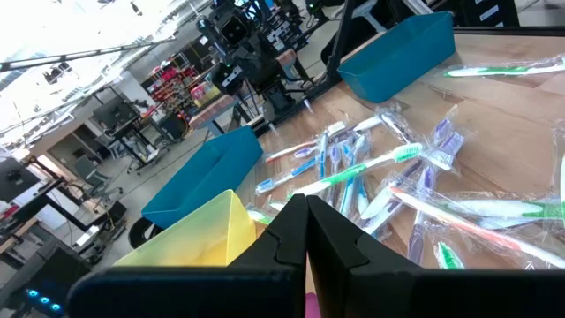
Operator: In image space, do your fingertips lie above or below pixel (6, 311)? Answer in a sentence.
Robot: In the picture, the fingertips are above pixel (6, 311).
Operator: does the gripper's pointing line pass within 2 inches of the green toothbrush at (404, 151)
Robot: no
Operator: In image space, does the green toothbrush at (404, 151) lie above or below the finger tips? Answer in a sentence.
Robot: In the image, the green toothbrush at (404, 151) is above the finger tips.
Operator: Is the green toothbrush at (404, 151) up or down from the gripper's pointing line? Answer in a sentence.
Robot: In the end effector's frame, pointing straight at the green toothbrush at (404, 151) requires the gripper to move down.
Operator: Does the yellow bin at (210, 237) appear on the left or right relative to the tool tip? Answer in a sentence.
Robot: For alignment with the yellow bin at (210, 237), the direction of travel is left.
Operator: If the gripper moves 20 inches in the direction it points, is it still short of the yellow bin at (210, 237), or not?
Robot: no
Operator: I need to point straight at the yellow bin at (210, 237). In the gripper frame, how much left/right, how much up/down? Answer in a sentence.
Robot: To line the gripper up with the yellow bin at (210, 237) in its own frame, it should move 5.3 inches left and 8.9 inches down.
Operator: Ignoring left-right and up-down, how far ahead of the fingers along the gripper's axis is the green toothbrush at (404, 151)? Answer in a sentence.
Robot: The approach depth from the fingertips to the green toothbrush at (404, 151) is about 8.9 inches.
